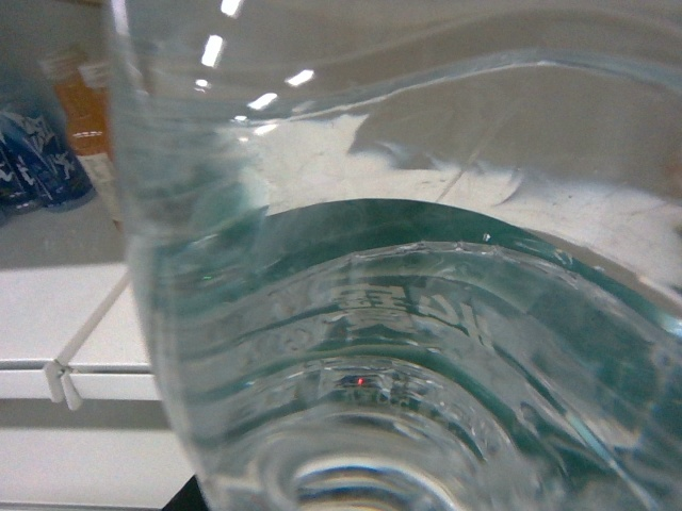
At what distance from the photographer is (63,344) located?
0.38 meters

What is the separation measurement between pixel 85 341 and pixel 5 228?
338 millimetres

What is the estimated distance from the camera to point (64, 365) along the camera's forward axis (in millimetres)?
369

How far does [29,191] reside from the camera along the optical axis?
590mm

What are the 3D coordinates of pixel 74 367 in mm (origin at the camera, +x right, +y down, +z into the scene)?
(-239, 86, 368)

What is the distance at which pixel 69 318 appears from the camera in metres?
0.41

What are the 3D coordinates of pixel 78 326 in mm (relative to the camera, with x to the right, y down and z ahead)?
(-255, 55, 400)

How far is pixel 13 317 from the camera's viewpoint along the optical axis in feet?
1.40

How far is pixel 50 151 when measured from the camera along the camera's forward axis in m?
0.56

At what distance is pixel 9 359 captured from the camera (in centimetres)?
37.5

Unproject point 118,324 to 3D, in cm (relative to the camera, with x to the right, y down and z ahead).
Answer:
(-21.7, 5.3, 40.0)

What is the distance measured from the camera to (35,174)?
564mm

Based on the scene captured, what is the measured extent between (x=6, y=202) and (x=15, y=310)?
0.25 m

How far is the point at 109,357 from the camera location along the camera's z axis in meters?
0.37
